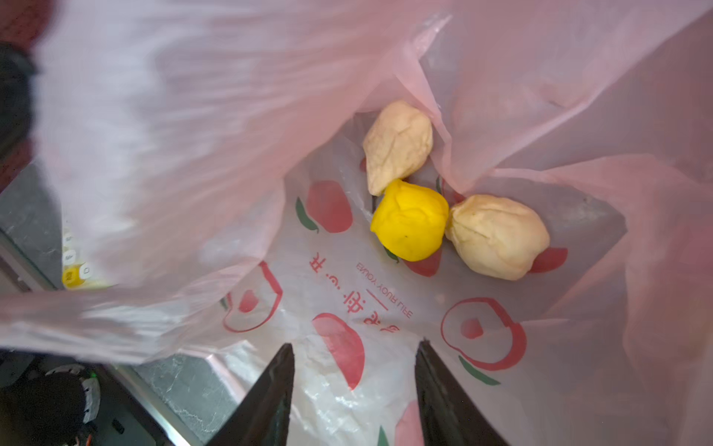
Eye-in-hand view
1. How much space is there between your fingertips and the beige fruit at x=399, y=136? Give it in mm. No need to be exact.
188mm
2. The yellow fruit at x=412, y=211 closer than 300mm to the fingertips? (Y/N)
Y
